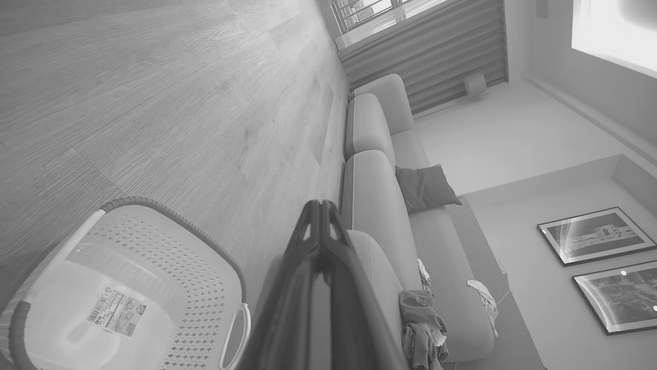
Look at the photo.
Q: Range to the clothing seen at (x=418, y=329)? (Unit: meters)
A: 0.6 metres from the camera.
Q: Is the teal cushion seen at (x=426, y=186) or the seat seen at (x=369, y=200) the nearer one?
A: Should be the seat.
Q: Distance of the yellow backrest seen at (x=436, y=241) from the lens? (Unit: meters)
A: Estimated at 1.7 metres.
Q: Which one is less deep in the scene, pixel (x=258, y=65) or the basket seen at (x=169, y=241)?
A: The basket seen at (x=169, y=241) is nearer the lens.
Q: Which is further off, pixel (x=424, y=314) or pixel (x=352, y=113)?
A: Pixel (x=352, y=113) is the more distant one.
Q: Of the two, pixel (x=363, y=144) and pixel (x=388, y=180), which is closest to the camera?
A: Looks like pixel (x=388, y=180).
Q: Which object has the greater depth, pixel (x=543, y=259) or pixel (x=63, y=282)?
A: It would be pixel (x=543, y=259).
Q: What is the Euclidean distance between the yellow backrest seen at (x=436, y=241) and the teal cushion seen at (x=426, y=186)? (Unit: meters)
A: I get 0.5 metres.
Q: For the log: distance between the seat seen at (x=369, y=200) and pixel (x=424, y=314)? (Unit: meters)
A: Roughly 0.9 metres.
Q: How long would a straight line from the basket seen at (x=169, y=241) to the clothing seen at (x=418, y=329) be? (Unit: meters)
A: Somewhere around 0.6 metres.
